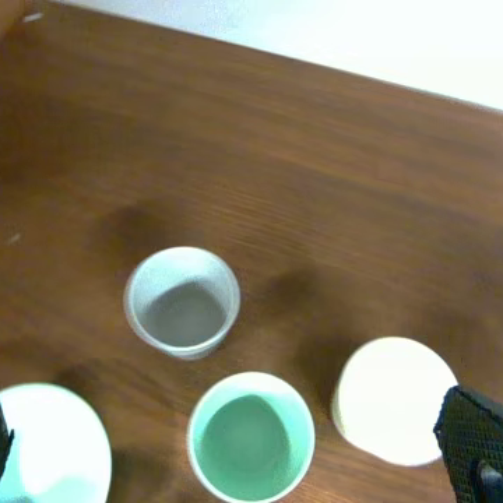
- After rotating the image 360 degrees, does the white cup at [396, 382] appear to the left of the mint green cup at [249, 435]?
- no
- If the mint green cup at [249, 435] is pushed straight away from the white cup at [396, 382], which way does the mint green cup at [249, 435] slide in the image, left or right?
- left
